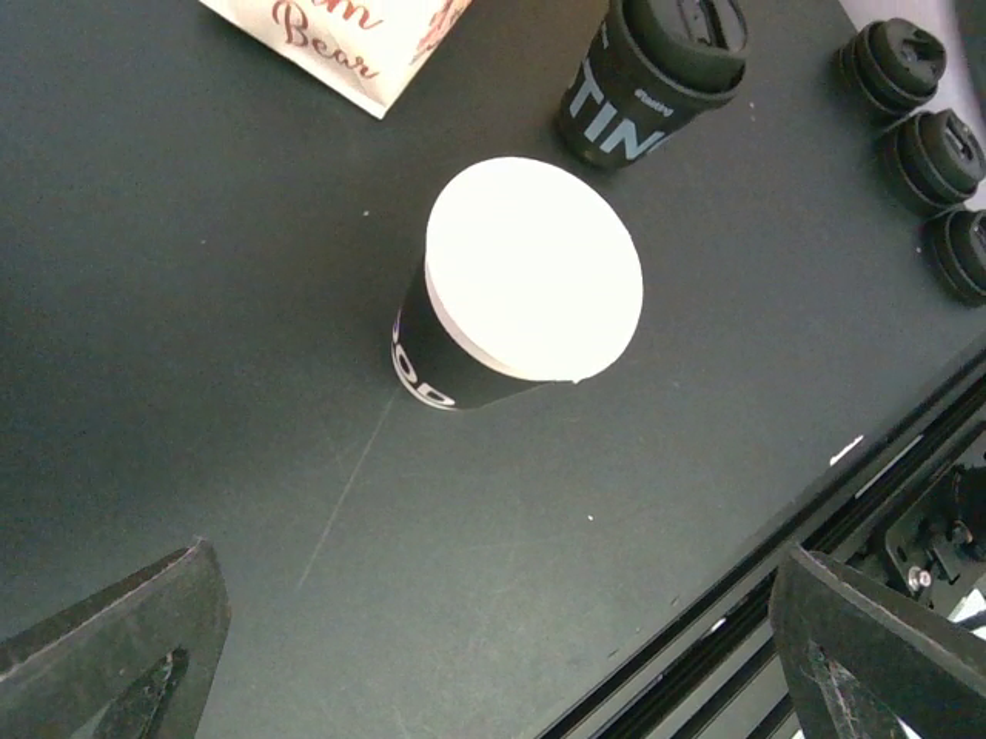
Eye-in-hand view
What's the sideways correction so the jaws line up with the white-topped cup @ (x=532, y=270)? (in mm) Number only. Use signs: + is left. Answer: -11
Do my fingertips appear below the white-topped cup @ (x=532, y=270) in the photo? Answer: yes
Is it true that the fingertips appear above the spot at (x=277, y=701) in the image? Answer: yes
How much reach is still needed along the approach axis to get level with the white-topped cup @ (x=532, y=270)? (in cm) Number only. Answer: 14.4
